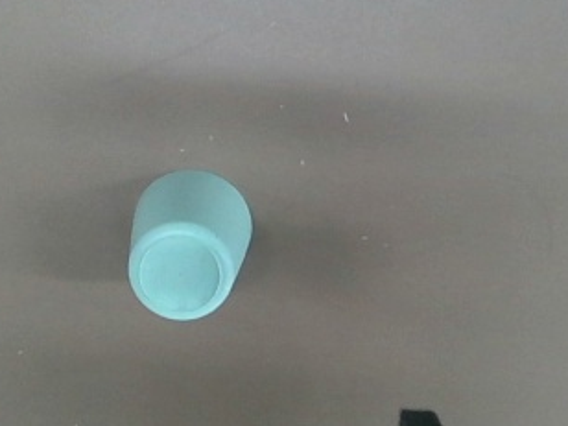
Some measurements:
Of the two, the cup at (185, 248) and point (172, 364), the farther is point (172, 364).
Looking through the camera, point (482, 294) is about forty-eight centimetres away.
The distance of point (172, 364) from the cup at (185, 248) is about fourteen centimetres.
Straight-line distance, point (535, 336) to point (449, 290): seven centimetres.
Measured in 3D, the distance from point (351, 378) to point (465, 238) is twelve centimetres.
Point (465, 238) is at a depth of forty-seven centimetres.
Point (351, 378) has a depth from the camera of fifty centimetres.
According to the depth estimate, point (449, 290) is forty-eight centimetres from the camera.
